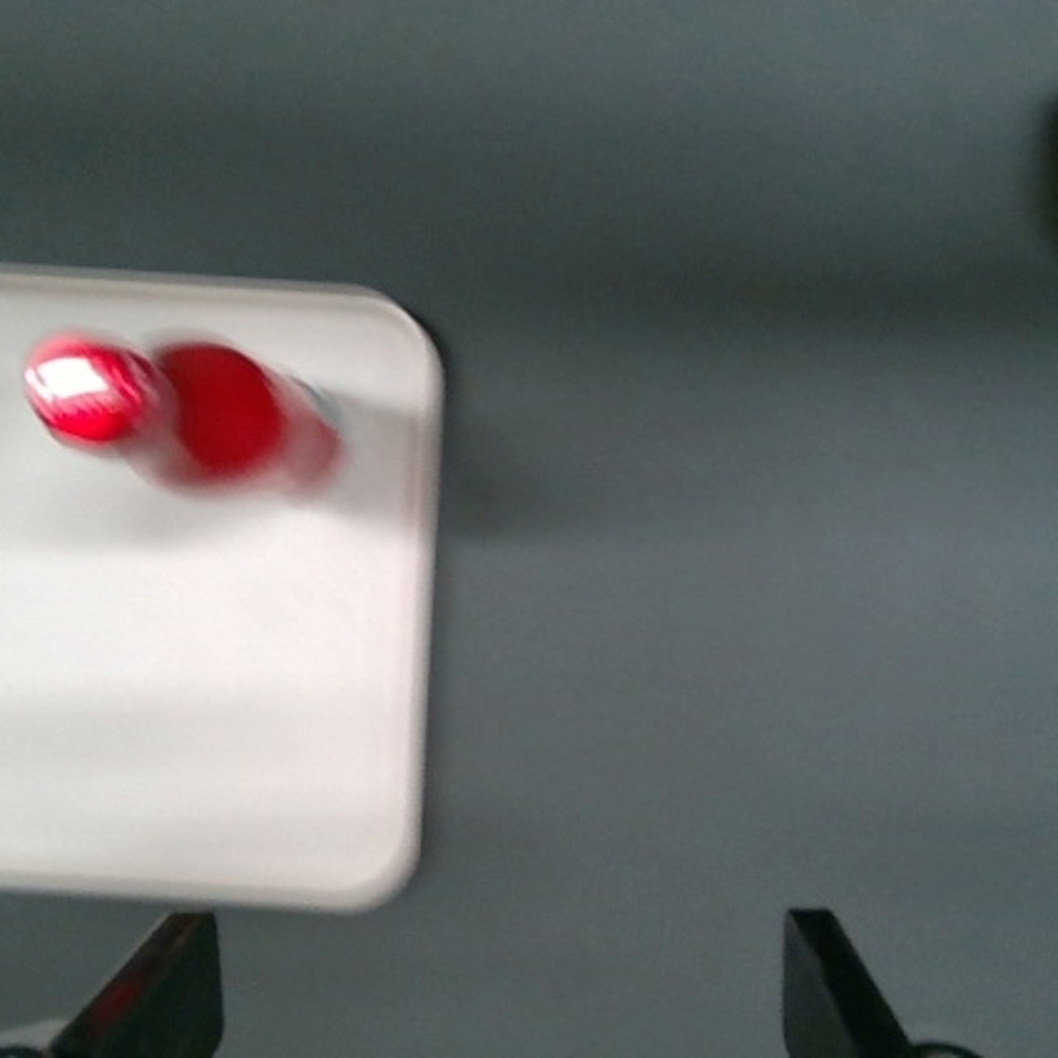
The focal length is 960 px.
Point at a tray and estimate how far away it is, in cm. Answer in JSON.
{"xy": [120, 723], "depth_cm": 42.4}
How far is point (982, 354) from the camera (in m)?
0.422
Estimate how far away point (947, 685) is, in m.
0.431
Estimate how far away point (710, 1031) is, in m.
0.441
